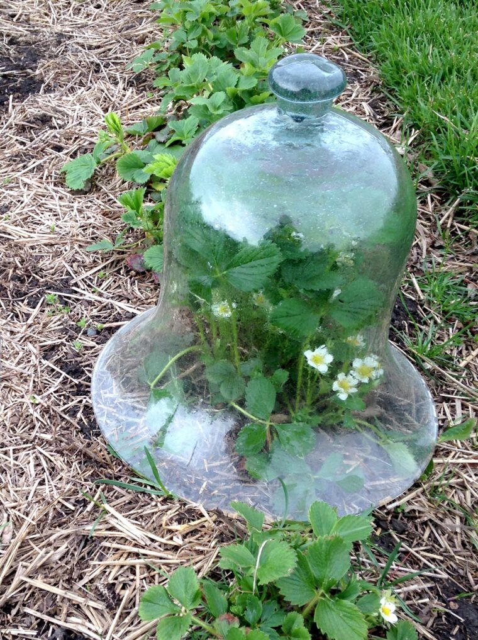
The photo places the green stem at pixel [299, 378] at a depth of 36.5 inches.
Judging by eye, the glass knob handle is 32.6 inches from the camera.
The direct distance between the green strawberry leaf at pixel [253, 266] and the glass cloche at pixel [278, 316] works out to 2.1 inches.
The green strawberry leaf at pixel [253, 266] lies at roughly 33.7 inches from the camera.
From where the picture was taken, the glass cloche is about 34.5 inches away.
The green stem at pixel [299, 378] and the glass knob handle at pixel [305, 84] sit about 11.0 inches from each other.
